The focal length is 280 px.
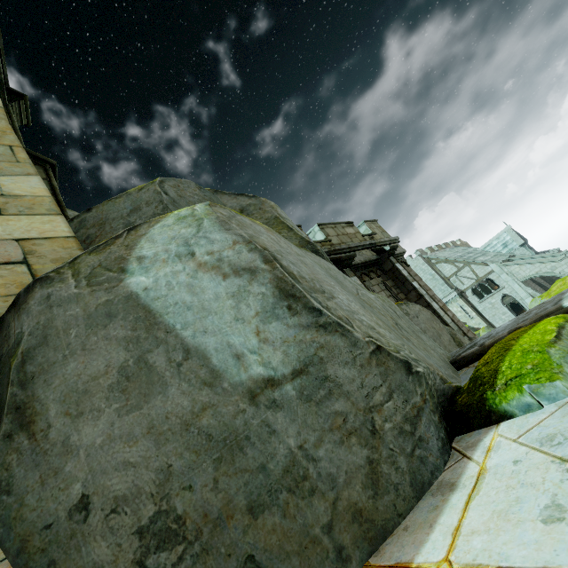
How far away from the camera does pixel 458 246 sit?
157ft

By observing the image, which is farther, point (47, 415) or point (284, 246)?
point (284, 246)

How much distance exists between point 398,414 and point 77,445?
1.85 m

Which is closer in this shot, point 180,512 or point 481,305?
point 180,512

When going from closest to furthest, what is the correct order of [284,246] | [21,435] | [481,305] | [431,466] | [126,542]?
[126,542], [21,435], [431,466], [284,246], [481,305]

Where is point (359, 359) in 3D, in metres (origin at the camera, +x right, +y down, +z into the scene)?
(0.50, 0.50, 1.86)

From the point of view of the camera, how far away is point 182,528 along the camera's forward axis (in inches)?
54.7

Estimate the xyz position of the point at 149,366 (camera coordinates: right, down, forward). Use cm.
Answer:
(-78, 48, 165)

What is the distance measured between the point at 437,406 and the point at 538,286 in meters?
44.2

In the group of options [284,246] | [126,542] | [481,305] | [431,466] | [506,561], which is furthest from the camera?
[481,305]

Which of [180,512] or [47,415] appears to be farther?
[47,415]

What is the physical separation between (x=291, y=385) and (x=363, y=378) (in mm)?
487

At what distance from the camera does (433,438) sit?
1.81m

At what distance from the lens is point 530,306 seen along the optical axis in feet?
91.3

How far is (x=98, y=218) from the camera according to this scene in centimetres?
360

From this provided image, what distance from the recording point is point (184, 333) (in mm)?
1736

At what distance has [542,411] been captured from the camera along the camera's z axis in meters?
1.66

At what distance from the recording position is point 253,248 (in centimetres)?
204

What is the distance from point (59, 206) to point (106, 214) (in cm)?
209

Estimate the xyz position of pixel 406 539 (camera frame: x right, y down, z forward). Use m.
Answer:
(0.60, 1.26, 1.40)

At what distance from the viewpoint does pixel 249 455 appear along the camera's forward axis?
151 centimetres

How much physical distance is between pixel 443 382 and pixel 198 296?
2.18 m

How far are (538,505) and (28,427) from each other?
240 centimetres
